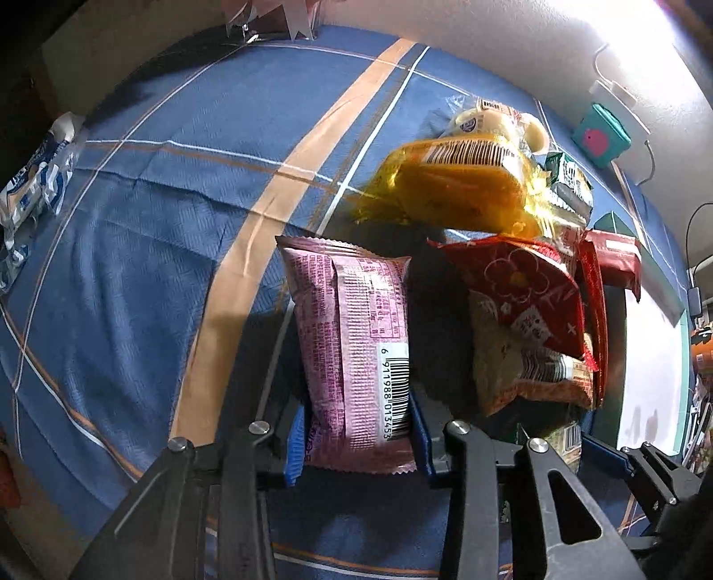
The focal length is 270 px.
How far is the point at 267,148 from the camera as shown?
16.4 centimetres

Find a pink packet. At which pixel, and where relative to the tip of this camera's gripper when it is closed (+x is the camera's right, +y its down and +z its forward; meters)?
[352,339], offset (-0.001, -0.023, -0.037)

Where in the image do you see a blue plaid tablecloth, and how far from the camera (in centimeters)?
(147,250), 13.3 centimeters

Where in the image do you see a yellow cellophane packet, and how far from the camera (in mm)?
[459, 192], 114 mm

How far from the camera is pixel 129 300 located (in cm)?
12.3

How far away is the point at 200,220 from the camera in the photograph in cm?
14.3

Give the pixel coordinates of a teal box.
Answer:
(600, 134)

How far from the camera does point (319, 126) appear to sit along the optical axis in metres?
0.177

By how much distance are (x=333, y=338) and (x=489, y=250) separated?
0.231 feet

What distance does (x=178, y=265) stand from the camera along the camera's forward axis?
13.3cm

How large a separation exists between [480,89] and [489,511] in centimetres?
40.6

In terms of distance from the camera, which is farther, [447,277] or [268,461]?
[447,277]

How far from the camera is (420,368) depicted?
0.448 feet

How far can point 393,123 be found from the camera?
0.189 meters

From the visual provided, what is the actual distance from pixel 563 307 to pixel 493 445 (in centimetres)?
6.3

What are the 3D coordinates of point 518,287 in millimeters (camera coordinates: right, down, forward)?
(70, -8, 103)

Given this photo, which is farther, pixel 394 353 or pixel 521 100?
pixel 521 100

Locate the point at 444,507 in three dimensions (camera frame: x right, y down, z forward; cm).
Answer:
(4.9, 11.2, 11.6)

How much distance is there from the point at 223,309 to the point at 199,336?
2.0 centimetres

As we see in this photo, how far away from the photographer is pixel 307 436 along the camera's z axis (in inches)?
3.60

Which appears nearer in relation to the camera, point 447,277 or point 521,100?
point 447,277
